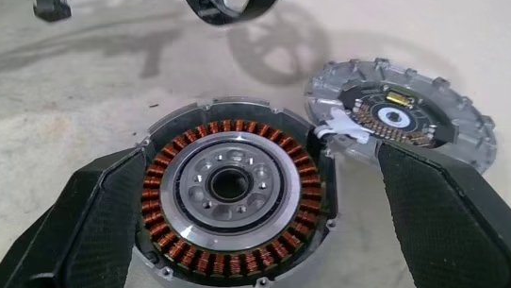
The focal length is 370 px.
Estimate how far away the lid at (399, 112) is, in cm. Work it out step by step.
Real size ≈ 8.1 cm
Edge pixels: (306, 106), (492, 119)
Size in pixels = √((492 - 306)² + (119 - 106)²) = 186 px
Distance from the camera = focal length × real size / size in pixels = 370 × 8.1 / 186 = 16.1 cm
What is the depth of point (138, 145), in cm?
14.2
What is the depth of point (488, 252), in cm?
6.0
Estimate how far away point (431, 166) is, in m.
0.078
